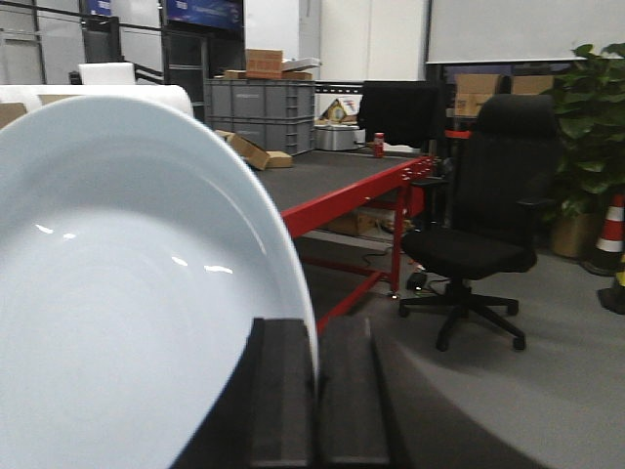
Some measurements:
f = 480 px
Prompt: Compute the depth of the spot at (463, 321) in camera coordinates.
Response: ~2.40m

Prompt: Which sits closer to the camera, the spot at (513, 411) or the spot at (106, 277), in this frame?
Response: the spot at (106, 277)

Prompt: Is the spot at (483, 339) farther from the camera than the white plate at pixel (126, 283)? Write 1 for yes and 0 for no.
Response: 1

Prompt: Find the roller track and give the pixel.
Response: I can't tell, because I don't see any roller track.

